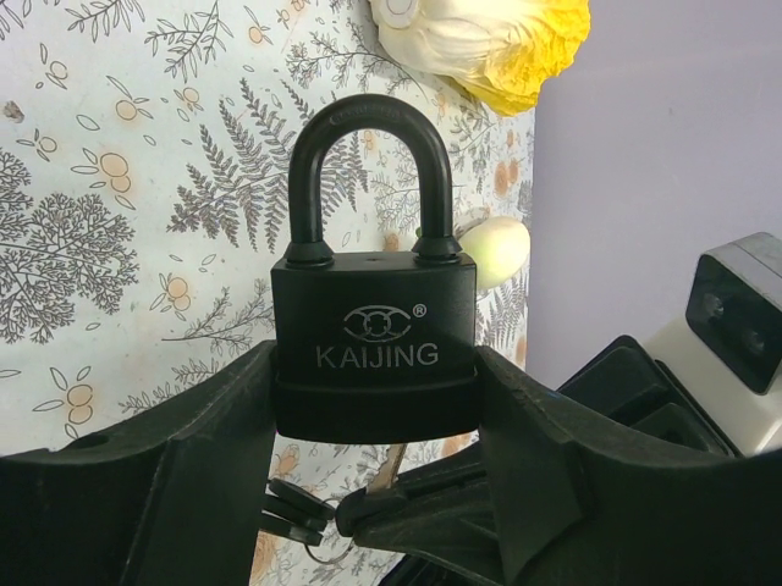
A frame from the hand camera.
Question: If the two objects were slid sideways until they lined up along the camera's line of sight, which would block the other from view, the thin key at 389,469 or the black KAIJING padlock?
Answer: the black KAIJING padlock

Question: Suppose the image is a map with north at the top. Is the thin key at 389,469 north of the black KAIJING padlock?
Answer: no

Question: Is it false that the black KAIJING padlock is closer to the camera than the thin key at 389,469?
Answer: no

